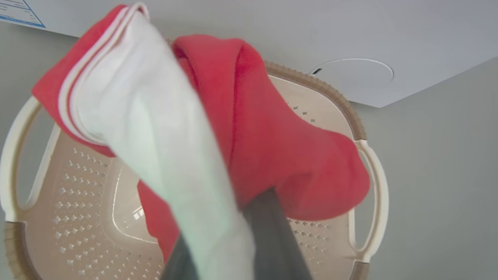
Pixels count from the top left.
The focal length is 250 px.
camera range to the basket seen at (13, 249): 171 mm.
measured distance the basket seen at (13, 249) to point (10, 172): 57 mm.
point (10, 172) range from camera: 172 mm.
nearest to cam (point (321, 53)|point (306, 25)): Point (306, 25).
